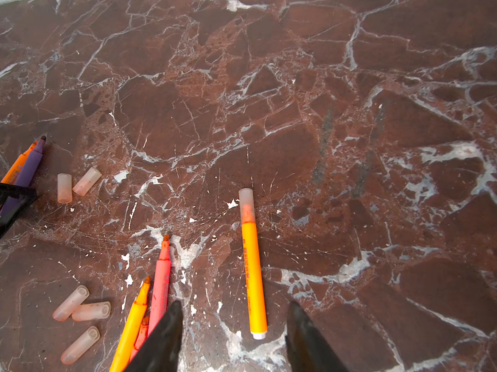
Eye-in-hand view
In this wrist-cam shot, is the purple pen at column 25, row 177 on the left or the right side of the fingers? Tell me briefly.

Confirmed: left.

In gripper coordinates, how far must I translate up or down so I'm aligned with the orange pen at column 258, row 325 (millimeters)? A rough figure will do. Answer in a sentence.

The gripper should go 107 mm down.

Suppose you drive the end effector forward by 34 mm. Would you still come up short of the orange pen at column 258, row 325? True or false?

True

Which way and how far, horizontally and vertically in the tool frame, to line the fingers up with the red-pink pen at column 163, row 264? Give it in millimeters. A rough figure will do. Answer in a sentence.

You'd move 71 mm left and 87 mm down.

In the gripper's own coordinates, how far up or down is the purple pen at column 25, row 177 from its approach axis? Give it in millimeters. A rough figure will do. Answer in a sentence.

Move the gripper 43 mm down.

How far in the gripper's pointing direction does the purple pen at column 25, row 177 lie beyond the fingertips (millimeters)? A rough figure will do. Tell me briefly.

228 mm ahead.

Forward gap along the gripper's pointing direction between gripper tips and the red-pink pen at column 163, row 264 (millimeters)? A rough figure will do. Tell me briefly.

The red-pink pen at column 163, row 264: 112 mm.

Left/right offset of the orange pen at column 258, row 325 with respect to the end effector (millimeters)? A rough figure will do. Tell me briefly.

26 mm right, more or less.

